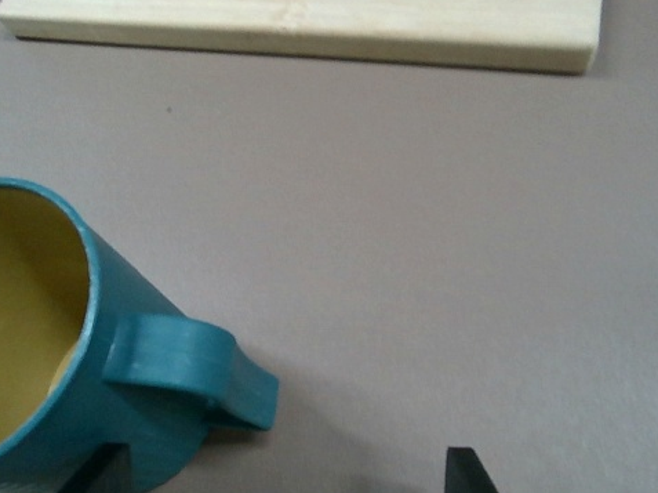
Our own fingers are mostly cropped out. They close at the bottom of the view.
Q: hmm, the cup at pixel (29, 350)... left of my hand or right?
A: left
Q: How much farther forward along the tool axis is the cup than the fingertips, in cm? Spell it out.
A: three centimetres
